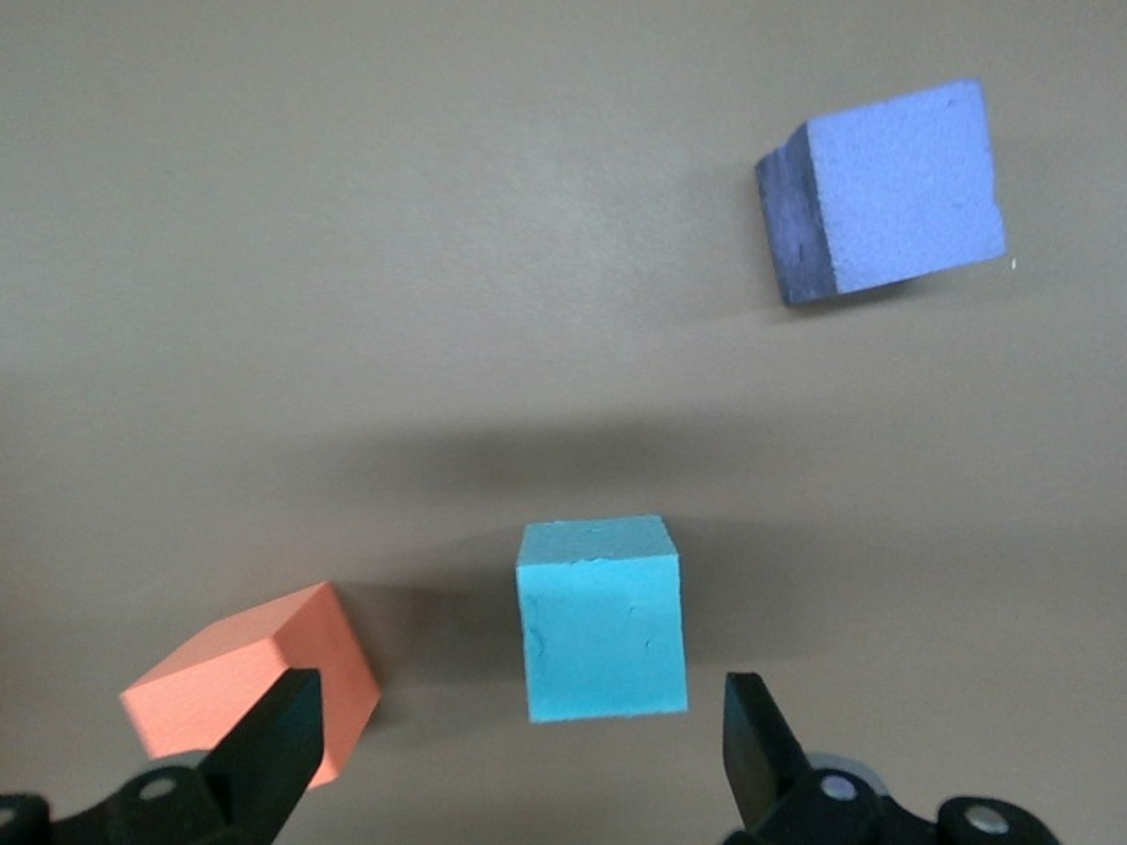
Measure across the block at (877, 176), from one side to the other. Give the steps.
True size ≈ 5.7 cm
Edge pixels: (860, 108), (903, 279)
Apparent size = sqrt((903 - 860)^2 + (279 - 108)^2) = 176 px
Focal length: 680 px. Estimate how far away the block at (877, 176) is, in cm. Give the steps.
Depth = focal length * true size / apparent size = 680 * 5.7 / 176 = 22.0 cm
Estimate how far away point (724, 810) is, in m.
0.32
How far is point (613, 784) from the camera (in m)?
0.32
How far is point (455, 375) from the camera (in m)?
0.29
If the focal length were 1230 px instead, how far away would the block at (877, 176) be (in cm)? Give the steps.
Depth = focal length * true size / apparent size = 1230 * 5.7 / 176 = 39.8 cm
